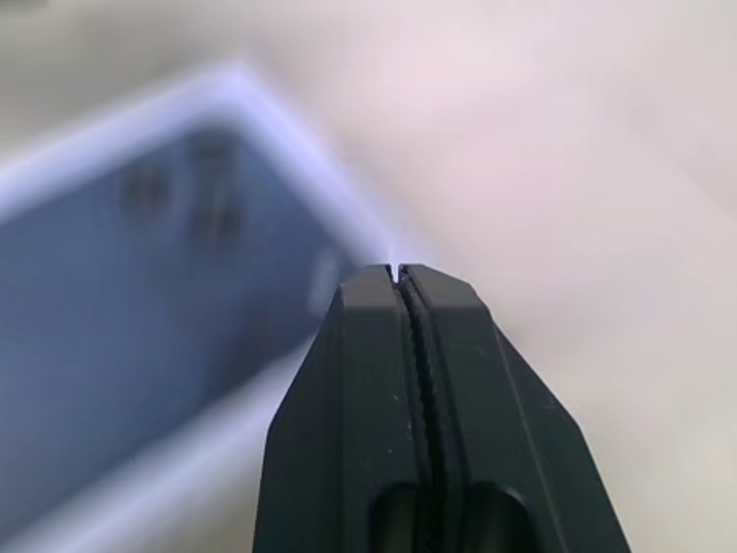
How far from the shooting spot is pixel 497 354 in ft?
0.231

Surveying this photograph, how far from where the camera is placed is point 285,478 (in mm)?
62

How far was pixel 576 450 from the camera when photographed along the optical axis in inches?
2.56

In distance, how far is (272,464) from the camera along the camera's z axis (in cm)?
6.3

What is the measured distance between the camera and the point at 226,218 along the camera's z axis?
0.626 feet

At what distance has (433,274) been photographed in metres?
0.088

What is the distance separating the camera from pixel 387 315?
0.252 feet

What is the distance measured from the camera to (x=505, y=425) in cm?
6.5

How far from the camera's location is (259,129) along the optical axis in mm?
212

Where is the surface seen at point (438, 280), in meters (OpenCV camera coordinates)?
(0.009, 0.000, 0.086)

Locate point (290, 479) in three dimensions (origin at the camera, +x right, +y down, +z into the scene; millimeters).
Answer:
(-7, 19, 62)
